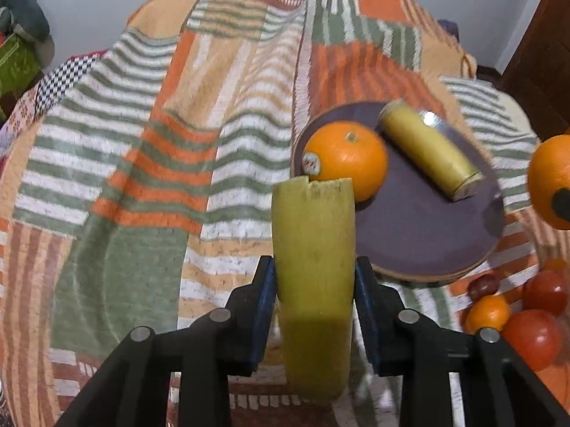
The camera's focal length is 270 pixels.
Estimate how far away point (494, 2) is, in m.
1.195
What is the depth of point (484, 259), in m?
0.173
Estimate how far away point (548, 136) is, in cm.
140.1
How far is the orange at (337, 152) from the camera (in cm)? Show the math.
Real size: about 6.1 cm
Edges: (309, 139), (385, 175)
Apparent size = sqrt((385 - 309)^2 + (175 - 139)^2) = 84 px
Distance = focal length * real size / apparent size = 270 * 6.1 / 84 = 19.6 cm
